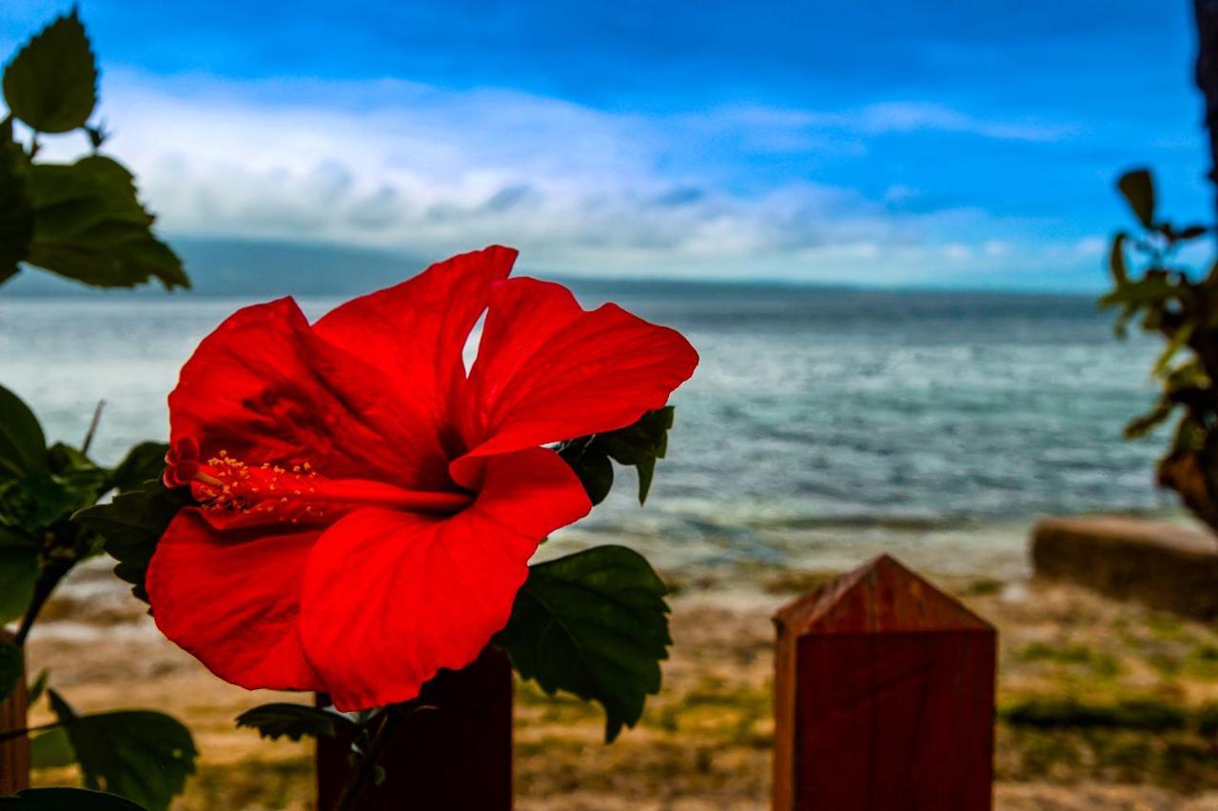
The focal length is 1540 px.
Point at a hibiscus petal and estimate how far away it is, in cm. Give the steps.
Location: (427, 580)
Edges: (313, 665), (571, 472)
Size in pixels = √((571 - 313)² + (665 - 472)²) = 322 px
Actual size ≈ 6.8 cm
Distance from the camera = focal length × actual size / size in pixels = 1540 × 6.8 / 322 = 32.5 cm
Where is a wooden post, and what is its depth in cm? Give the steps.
Location: (883, 697)
Edges: (871, 563), (893, 809)
Size in pixels = √((893 - 871)² + (809 - 563)²) = 247 px
Actual size ≈ 9.3 cm
Distance from the camera = focal length × actual size / size in pixels = 1540 × 9.3 / 247 = 58.0 cm
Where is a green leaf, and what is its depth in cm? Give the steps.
Location: (592, 631)
Edges: (548, 563), (640, 714)
Size in pixels = √((640 - 548)² + (714 - 563)²) = 177 px
Actual size ≈ 4.7 cm
Distance from the camera = focal length × actual size / size in pixels = 1540 × 4.7 / 177 = 40.9 cm
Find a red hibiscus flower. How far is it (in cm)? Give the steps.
Location: (385, 475)
Edges: (166, 631), (618, 309)
Size in pixels = √((618 - 166)² + (631 - 309)²) = 555 px
Actual size ≈ 12.7 cm
Distance from the camera = focal length × actual size / size in pixels = 1540 × 12.7 / 555 = 35.2 cm
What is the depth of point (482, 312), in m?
0.377
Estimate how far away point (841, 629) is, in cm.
56.8
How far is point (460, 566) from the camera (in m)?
0.324
